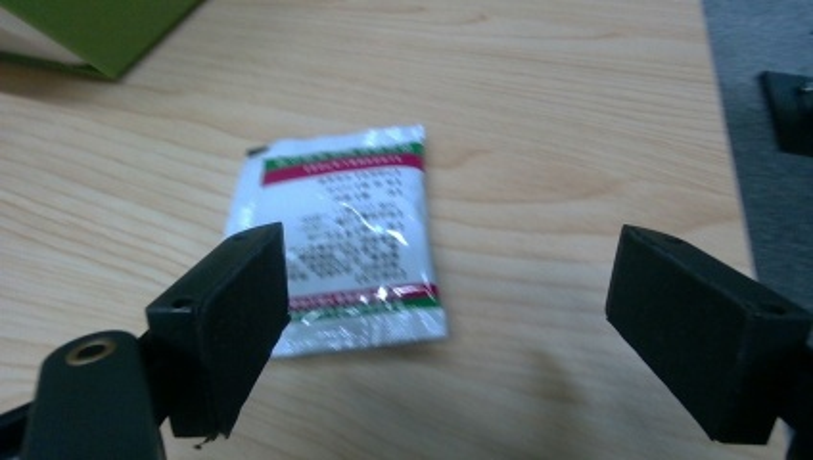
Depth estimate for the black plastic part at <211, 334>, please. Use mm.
74 mm.
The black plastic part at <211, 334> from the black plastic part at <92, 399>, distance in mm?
19 mm.
